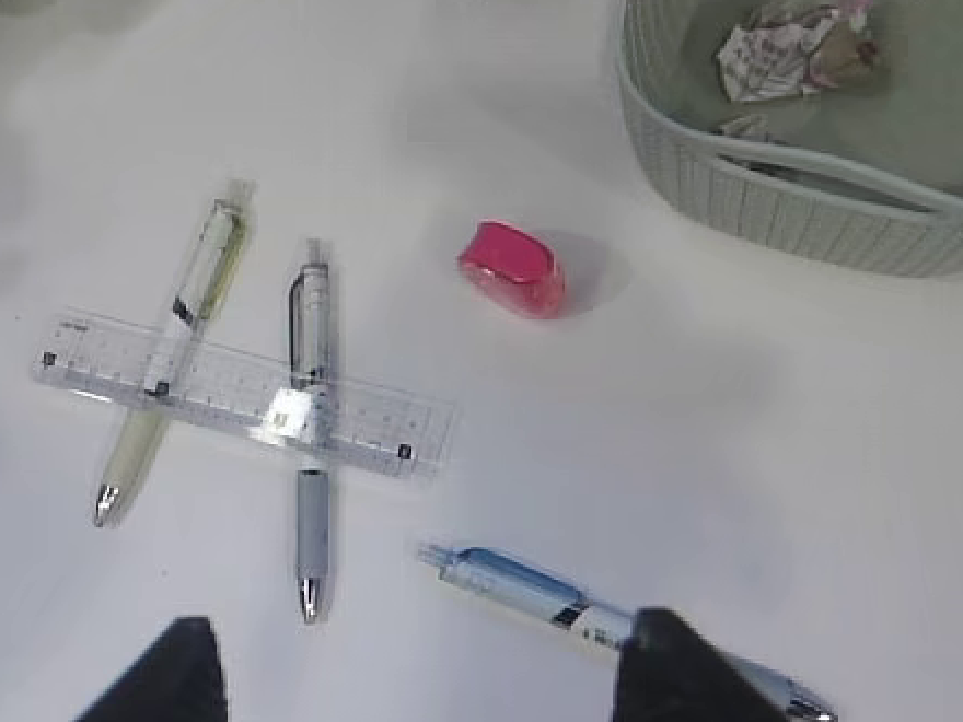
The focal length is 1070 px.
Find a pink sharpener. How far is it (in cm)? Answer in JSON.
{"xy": [508, 263], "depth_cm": 37.8}
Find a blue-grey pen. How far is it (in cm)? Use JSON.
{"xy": [478, 569], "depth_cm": 38.0}
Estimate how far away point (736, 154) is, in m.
0.312
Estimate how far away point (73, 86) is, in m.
0.471
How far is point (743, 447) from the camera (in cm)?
38.2
